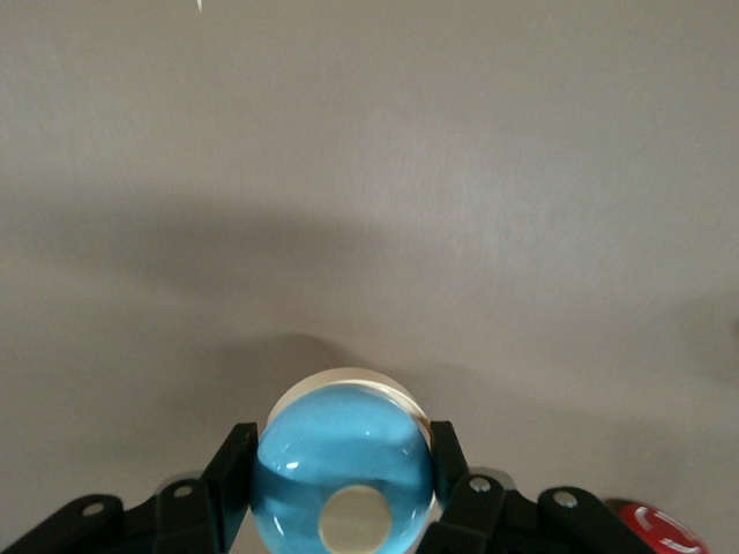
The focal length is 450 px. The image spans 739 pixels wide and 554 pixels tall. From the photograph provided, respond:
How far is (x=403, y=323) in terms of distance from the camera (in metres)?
0.21

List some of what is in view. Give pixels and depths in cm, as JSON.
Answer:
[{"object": "blue bell", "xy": [344, 468], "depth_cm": 12.4}]

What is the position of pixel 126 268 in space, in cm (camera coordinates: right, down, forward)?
(-11.4, -0.5, 20.6)

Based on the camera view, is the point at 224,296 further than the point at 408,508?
Yes

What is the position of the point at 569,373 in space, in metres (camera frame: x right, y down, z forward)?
(0.097, 0.046, 0.218)

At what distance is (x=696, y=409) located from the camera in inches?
8.76

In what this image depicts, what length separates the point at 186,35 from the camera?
194 mm

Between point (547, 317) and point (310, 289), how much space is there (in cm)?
11.5

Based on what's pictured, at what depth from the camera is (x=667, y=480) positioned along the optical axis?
22.7 cm

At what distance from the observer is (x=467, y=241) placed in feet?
0.69

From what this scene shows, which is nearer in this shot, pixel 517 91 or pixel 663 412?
pixel 517 91

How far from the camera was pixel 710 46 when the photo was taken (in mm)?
201

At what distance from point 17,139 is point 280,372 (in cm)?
15.7

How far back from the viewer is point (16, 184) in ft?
0.66

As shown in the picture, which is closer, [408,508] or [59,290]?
[408,508]

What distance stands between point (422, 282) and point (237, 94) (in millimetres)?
119

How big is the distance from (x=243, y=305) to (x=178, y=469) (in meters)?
0.09

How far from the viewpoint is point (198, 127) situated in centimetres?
19.9
